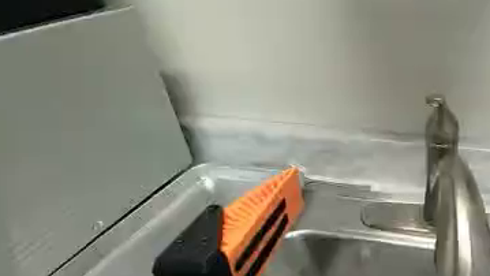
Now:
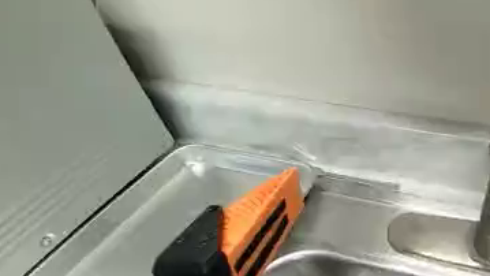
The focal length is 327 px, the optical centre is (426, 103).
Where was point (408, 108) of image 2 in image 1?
[376, 125]
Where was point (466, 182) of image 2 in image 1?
[419, 178]
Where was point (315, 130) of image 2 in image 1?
[306, 145]
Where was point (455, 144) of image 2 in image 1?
[410, 148]
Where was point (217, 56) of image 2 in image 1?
[234, 93]
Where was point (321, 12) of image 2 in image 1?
[314, 58]
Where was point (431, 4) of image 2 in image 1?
[388, 50]
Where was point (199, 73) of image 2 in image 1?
[217, 106]
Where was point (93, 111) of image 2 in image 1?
[142, 130]
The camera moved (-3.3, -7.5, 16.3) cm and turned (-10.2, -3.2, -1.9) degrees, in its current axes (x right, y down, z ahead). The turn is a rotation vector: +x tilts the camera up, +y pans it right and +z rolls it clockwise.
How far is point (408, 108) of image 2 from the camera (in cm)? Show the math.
Same point in image 1: (376, 125)
Lens distortion: small
Corrected for the turn = (376, 125) rotated by (10.2, 3.2, 1.9) degrees = (395, 65)
Shift in y = 65 - 108 = -43 px
Pixels from centre = 65 - 103 = -38 px
Depth = (focal length · move down - pixels from centre · move ahead) / shift = (327 · (-7.5) - (-38) · 16.3) / (-43) = (-2452.5 - (-619.4)) / (-43) = -1833.1 / (-43) = 42.6 cm
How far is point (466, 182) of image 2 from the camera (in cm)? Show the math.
Same point in image 1: (419, 178)
Lens distortion: small
Corrected for the turn = (419, 178) rotated by (10.2, 3.2, 1.9) degrees = (436, 119)
Shift in y = 119 - 182 = -63 px
Pixels from centre = 119 - 103 = 16 px
Depth = (focal length · move down - pixels from centre · move ahead) / shift = (327 · (-7.5) - 16 · 16.3) / (-63) = (-2452.5 - 260.8) / (-63) = -2713.3 / (-63) = 43.1 cm
